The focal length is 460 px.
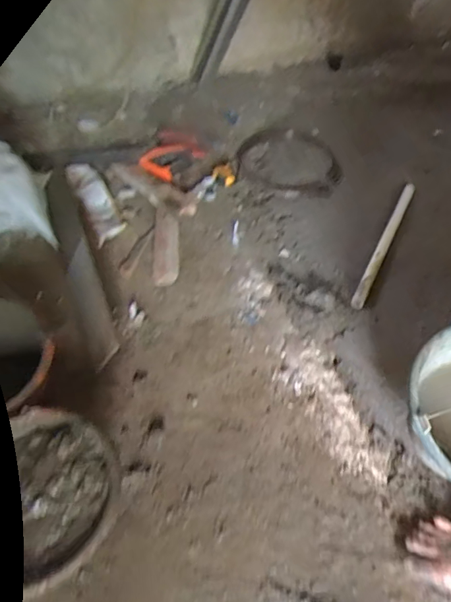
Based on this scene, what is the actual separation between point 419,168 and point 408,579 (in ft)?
3.354

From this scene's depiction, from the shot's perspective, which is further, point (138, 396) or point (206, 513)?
point (138, 396)

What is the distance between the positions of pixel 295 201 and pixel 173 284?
0.436 metres

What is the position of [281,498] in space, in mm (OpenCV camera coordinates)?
(93, 330, 766)

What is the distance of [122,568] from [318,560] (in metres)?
0.300

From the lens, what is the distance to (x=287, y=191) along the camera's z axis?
1.244 meters

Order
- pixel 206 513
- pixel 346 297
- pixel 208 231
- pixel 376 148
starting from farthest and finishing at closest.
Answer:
1. pixel 376 148
2. pixel 208 231
3. pixel 346 297
4. pixel 206 513

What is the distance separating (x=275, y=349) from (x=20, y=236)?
0.639 metres

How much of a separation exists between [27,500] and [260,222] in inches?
31.77

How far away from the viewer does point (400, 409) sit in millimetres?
860

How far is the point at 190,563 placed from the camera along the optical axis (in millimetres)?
698

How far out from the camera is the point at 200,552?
709mm

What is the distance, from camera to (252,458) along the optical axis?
31.67 inches

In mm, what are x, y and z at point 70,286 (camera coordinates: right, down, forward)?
(-333, -32, 981)

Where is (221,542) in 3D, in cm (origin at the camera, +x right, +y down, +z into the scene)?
(-0.6, 37.8, 71.9)

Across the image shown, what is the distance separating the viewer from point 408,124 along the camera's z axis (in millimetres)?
1544

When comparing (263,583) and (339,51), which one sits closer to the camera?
(263,583)

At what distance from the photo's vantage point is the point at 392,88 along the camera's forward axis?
157.3 centimetres

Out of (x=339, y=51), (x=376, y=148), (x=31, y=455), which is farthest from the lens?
(x=339, y=51)

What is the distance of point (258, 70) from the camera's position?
59.53 inches

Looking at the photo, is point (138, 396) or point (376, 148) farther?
point (376, 148)

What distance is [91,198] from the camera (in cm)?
113.0

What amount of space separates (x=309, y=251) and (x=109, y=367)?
54.0 cm
